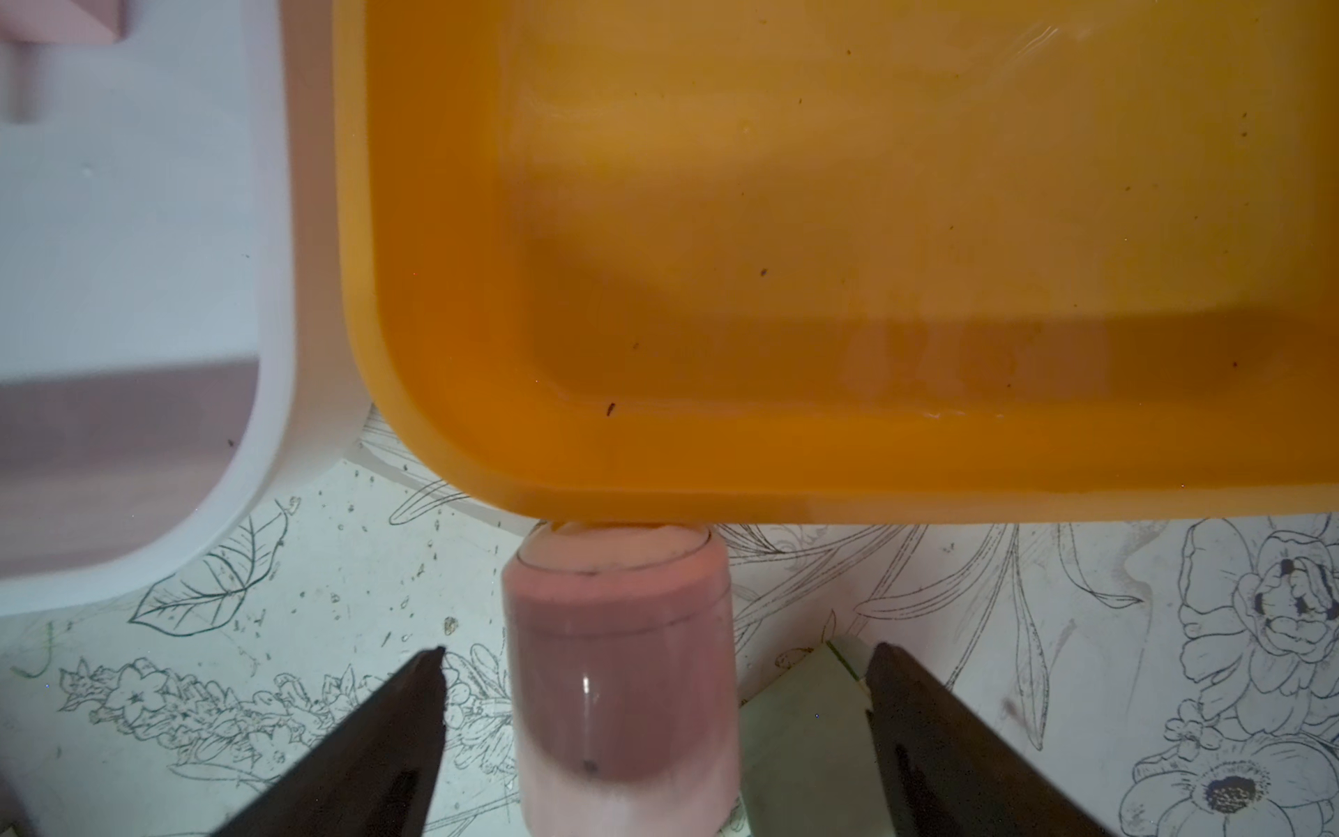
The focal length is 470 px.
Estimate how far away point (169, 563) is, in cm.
10.2
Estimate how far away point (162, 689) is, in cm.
17.3
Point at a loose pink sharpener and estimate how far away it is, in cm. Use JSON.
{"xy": [623, 688], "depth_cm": 9.6}
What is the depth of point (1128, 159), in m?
0.19
